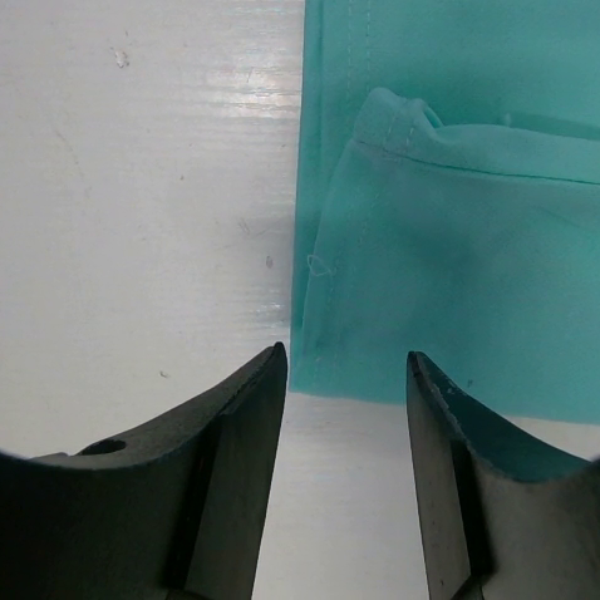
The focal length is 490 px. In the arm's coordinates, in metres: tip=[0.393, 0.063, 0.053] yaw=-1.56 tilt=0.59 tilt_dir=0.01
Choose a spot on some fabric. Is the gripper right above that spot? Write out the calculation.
Fabric: pixel (562, 241)
Spot straight below the gripper: (350, 319)
Offset right in the picture ≈ 0.077 m
Offset up in the picture ≈ 0.031 m
Picture right, in the arm's axes = (cos(yaw), sin(yaw)) = (cos(-1.56), sin(-1.56)) = (0.011, -1.000)
Picture up, in the arm's axes = (-sin(yaw), cos(yaw)) = (1.000, 0.011)
Move = offset right × picture right + offset up × picture up = 0.077 × (0.011, -1.000) + 0.031 × (1.000, 0.011) = (0.032, -0.077) m
New position = tip + move = (0.393, 0.063) + (0.032, -0.077) = (0.425, -0.014) m
Length of the move = √(0.032² + (-0.077)²) = 0.083 m
Lined up (within 0.02 m)? 0.083 ≥ 0.02, so no
